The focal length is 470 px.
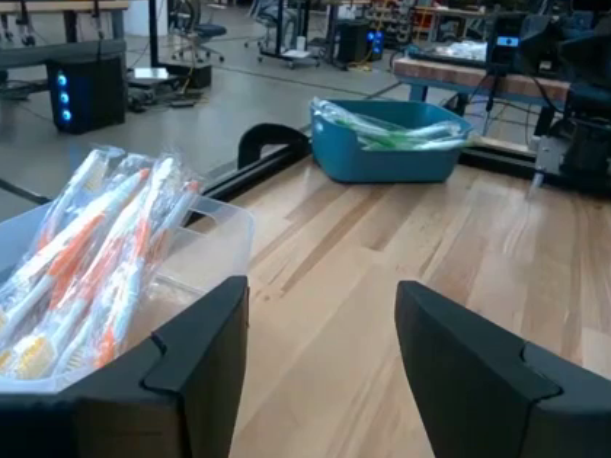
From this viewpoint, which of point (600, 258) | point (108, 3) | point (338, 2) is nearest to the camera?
point (600, 258)

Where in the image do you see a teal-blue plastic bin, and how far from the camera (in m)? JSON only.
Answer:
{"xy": [380, 163], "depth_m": 0.611}

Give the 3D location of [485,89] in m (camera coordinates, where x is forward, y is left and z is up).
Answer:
(1.693, -0.634, 0.495)

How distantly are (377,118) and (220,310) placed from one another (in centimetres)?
65.7

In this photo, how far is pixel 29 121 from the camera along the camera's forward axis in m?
3.514

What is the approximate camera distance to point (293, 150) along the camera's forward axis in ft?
2.233

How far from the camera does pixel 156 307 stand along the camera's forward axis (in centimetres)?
36.0

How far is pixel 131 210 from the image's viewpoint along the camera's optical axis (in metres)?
0.306

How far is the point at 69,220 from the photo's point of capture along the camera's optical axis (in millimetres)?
302

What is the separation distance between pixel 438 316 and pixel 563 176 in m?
0.679

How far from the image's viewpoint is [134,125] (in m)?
3.658

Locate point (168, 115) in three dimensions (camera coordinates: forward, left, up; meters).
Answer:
(3.980, 1.183, 0.974)

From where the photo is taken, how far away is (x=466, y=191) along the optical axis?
635 millimetres

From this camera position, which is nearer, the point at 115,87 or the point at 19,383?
the point at 19,383

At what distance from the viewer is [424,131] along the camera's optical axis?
2.160ft

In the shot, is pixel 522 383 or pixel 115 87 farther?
pixel 115 87

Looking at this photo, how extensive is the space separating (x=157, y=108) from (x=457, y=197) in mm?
3991

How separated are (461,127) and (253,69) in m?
5.501
